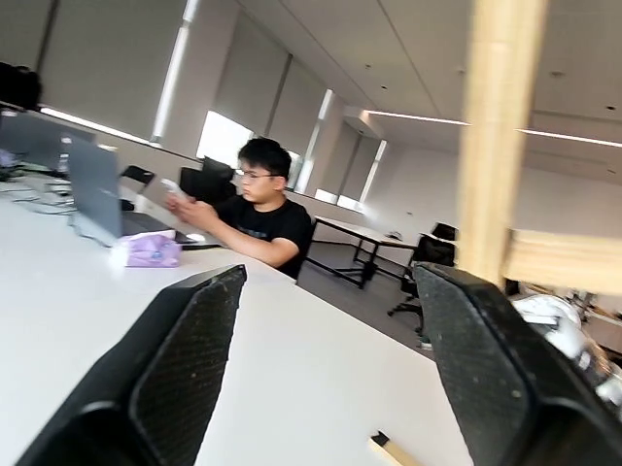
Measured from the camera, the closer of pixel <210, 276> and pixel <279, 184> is pixel <210, 276>.
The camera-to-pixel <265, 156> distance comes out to 1138 millimetres.
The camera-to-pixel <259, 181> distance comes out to 1156 millimetres.
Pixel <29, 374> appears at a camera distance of 326 millimetres.
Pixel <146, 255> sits 701 millimetres from the camera.
